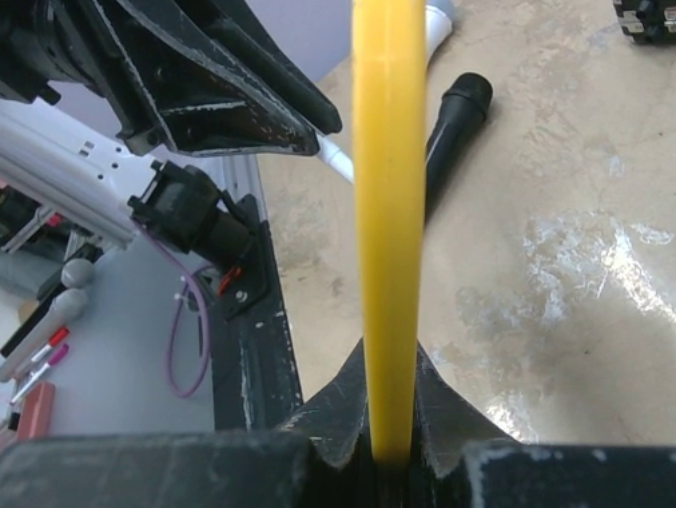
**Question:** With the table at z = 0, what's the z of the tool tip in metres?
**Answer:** 0.233

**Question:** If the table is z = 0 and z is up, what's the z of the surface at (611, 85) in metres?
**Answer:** 0.000

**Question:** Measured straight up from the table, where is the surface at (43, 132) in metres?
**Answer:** 0.248

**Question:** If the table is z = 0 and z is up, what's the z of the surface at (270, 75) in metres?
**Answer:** 0.260

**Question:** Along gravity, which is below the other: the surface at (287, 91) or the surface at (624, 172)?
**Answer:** surface at (624, 172)

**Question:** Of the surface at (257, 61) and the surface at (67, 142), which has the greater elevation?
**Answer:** surface at (257, 61)

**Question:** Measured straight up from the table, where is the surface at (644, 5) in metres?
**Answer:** 0.051

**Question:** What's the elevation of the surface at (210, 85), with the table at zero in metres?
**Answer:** 0.271

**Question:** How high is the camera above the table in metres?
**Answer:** 0.344

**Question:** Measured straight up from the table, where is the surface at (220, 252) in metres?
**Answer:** 0.039

